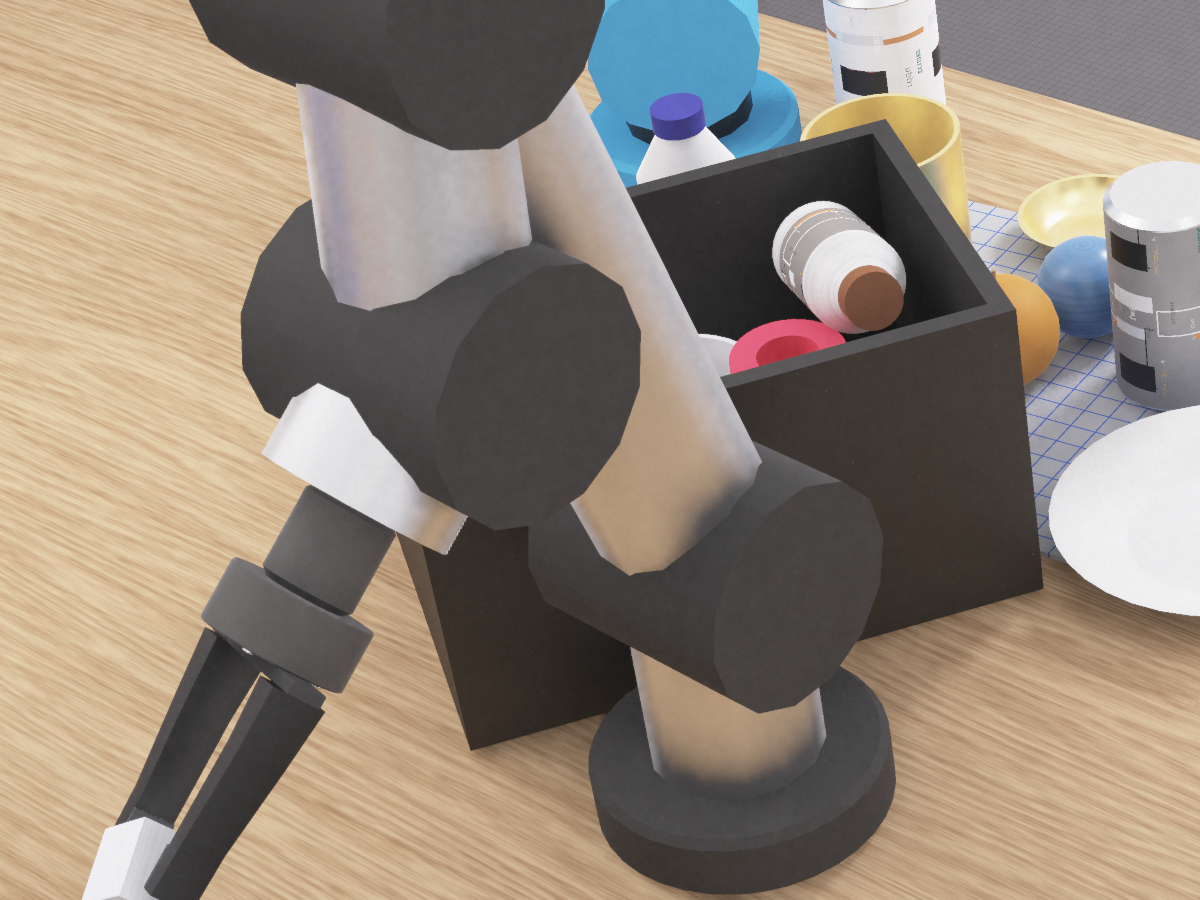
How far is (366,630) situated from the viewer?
4.279 feet

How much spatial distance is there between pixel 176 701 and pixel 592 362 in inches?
8.76

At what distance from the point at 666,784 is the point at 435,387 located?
36.1cm

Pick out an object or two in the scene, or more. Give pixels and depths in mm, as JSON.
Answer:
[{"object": "bottle", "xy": [840, 268], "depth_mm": 1621}]

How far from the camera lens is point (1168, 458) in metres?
1.711

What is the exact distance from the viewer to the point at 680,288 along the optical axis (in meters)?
1.735

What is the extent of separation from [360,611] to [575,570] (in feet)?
0.951

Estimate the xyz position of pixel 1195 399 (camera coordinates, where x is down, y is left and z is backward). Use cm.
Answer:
(-2.7, -31.7, -175.0)

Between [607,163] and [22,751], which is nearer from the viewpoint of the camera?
[607,163]

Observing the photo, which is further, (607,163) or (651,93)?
(651,93)

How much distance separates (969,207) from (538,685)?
19.67 inches

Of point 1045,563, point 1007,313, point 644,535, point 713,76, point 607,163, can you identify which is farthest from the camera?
point 713,76

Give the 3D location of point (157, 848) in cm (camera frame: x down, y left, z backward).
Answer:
(15.7, 17.4, -129.2)

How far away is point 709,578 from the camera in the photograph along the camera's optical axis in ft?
4.635

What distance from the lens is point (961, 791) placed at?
60.99 inches

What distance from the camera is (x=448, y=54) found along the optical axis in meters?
1.188

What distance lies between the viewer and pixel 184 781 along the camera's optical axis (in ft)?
4.367

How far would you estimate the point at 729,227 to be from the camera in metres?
1.722
